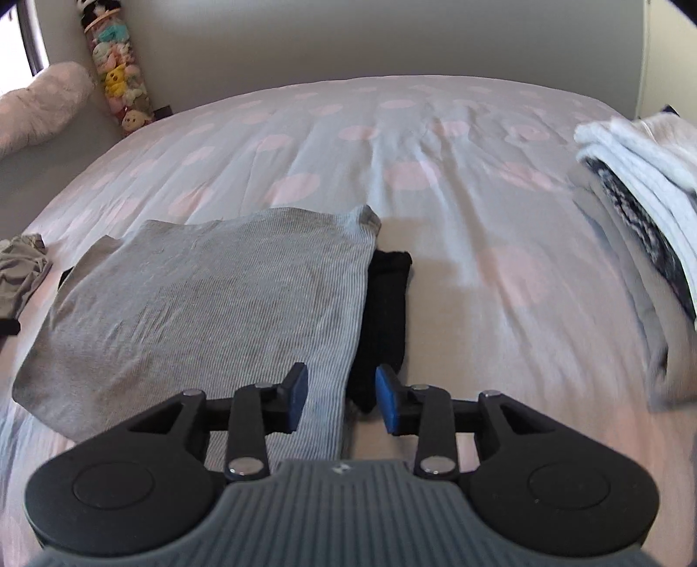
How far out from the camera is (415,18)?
117.1 cm

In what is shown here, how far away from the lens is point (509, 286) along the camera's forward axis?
0.244m

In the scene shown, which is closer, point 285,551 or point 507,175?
point 285,551

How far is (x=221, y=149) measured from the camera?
52.6 cm

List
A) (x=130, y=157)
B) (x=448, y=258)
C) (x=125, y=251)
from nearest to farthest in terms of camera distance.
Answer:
(x=448, y=258) → (x=125, y=251) → (x=130, y=157)

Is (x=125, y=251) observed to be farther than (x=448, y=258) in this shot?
Yes

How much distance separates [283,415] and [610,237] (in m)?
0.336

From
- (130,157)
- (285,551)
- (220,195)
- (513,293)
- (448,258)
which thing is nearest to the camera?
(285,551)

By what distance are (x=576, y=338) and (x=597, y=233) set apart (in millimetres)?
153

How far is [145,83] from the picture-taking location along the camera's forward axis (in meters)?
1.500

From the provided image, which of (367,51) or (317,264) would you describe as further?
(367,51)

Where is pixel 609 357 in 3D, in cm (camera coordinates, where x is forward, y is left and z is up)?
(18.5, -20.3, -5.0)

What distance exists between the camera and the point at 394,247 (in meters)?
0.290

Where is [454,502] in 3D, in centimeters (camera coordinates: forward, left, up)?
(4.5, -1.9, -3.6)

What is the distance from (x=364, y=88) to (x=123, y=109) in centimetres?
173.1

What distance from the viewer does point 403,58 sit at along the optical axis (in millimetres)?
1346

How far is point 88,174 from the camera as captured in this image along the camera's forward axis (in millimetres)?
700

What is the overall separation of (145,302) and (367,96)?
664 millimetres

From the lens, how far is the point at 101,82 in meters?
1.260

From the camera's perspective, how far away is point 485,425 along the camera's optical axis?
0.076 m

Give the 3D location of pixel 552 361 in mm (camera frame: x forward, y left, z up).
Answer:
(195, -148, -49)

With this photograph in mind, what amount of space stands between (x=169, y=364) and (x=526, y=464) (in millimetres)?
257

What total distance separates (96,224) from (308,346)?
1.558 ft
